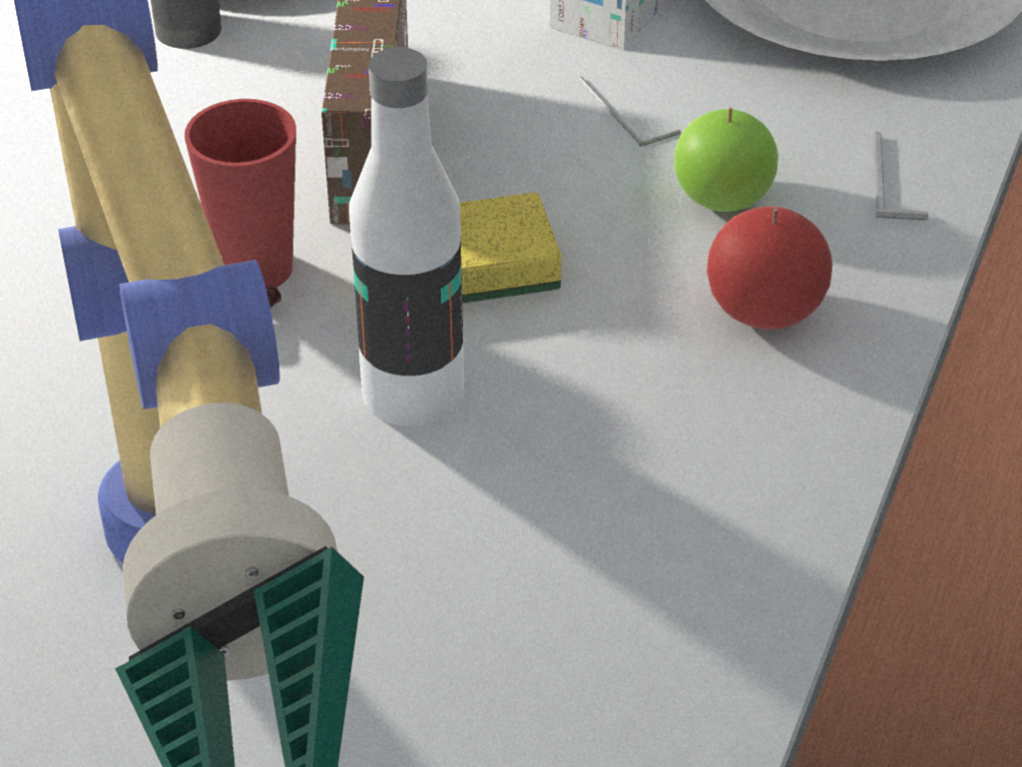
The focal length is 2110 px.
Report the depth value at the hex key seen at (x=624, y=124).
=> 1.42 m
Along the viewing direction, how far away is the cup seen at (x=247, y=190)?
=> 1.24 m
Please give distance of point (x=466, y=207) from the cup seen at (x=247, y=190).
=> 0.15 m
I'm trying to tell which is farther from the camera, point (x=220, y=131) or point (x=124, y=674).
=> point (x=220, y=131)
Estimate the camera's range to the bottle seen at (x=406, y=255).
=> 1.13 m
